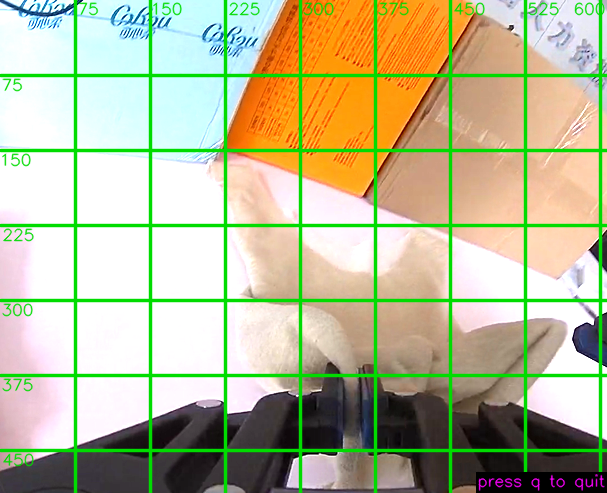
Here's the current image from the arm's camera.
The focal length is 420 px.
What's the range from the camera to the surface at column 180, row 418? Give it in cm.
about 9 cm
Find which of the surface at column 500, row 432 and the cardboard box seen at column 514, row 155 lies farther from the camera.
the cardboard box seen at column 514, row 155
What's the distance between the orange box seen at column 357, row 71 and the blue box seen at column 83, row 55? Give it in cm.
about 29 cm
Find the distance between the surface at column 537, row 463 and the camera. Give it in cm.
about 6 cm
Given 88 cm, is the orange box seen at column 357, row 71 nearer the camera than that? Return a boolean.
true
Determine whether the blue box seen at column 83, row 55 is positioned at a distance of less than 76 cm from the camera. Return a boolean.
true
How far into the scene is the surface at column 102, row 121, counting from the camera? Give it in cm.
about 37 cm
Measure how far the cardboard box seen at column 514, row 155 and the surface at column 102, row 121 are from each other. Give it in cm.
about 50 cm
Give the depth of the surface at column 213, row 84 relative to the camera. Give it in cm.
about 39 cm
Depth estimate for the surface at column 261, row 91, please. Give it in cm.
about 46 cm
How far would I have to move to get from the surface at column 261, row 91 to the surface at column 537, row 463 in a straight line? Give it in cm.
about 46 cm
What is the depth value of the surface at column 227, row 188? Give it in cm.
about 43 cm
